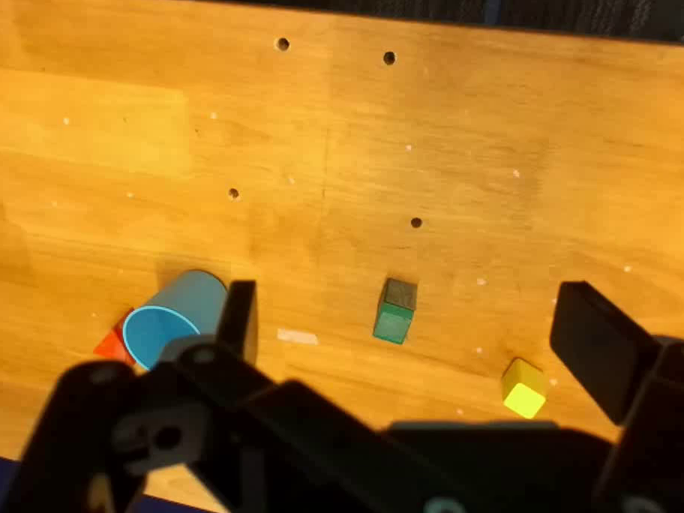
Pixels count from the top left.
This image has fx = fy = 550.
Which has the larger depth value, pixel (251, 446) or pixel (415, 162)?
=> pixel (415, 162)
Estimate depth: pixel (25, 25). Give it in centimetres. Leave out the unit.
=> 45.3
How far off is pixel (262, 49) from pixel (250, 123) (centimetres)? Leave out the unit.
=> 6.0
Estimate, in the real 3D scene, the distance from pixel (415, 162) to pixel (25, 25). Give it in centimetres. Leave out the unit.
=> 34.7
Estimate the distance from the camera to pixel (594, 109). Give it in centimetres. Leave out the unit.
=> 40.2
Give me the depth of pixel (665, 88). Give it in centimetres. Leave out the unit.
=> 38.8
